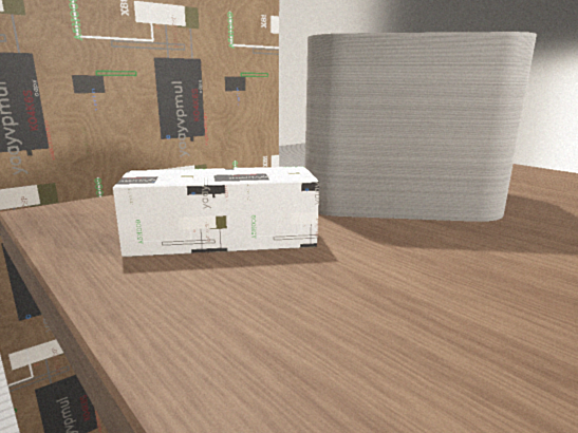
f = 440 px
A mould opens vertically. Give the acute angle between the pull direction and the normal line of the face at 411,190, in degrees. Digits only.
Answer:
90
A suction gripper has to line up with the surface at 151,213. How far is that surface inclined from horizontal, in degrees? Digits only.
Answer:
90
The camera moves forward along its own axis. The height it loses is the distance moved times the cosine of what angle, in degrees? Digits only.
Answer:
73
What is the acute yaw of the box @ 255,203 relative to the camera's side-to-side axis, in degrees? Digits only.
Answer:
9
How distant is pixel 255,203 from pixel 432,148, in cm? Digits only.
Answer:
14.1
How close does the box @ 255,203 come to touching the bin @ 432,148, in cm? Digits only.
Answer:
3.3
